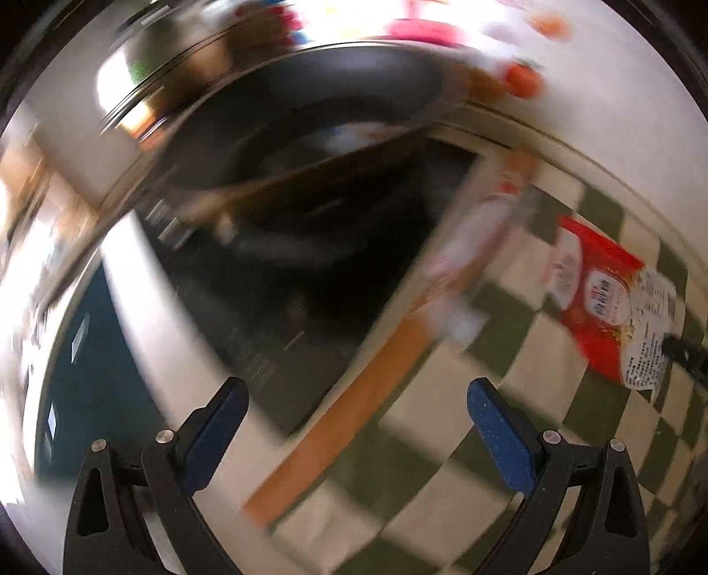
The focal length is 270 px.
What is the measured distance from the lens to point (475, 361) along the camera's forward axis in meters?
0.211

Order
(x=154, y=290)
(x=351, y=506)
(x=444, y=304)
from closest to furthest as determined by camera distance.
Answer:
(x=351, y=506)
(x=444, y=304)
(x=154, y=290)

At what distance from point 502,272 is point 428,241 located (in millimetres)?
86

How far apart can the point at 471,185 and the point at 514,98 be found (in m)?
0.231

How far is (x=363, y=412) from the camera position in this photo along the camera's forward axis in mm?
214

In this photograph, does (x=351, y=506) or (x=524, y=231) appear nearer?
(x=351, y=506)

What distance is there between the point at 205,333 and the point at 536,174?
48.9 centimetres

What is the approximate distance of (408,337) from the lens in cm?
23.4

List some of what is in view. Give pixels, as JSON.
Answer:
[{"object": "large dark pan", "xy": [309, 146]}]

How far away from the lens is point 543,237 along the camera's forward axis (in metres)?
0.245

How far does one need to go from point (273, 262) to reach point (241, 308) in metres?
0.065

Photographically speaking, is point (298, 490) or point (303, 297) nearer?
point (298, 490)

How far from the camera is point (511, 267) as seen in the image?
23.8 cm

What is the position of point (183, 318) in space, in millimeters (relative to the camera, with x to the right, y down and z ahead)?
(-217, 27, 296)

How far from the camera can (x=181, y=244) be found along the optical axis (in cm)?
35.6

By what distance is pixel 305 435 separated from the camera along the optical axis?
21.3 cm

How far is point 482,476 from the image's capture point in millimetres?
169

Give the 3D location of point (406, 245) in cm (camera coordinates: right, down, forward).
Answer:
(5.8, -5.5, 27.5)
